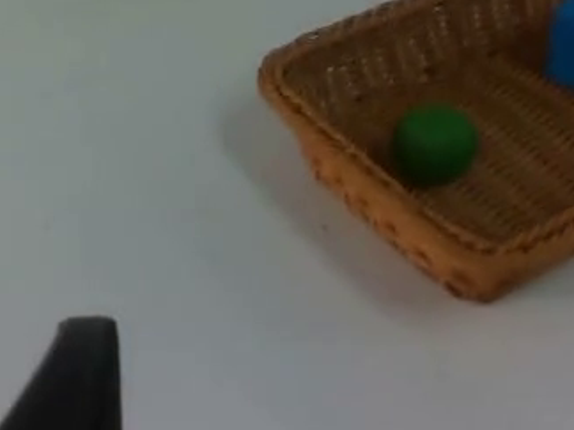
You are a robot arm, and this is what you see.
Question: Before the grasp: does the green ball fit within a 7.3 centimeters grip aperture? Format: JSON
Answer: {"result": true}

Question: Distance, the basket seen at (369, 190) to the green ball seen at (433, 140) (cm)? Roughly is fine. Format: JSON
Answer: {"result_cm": 6}

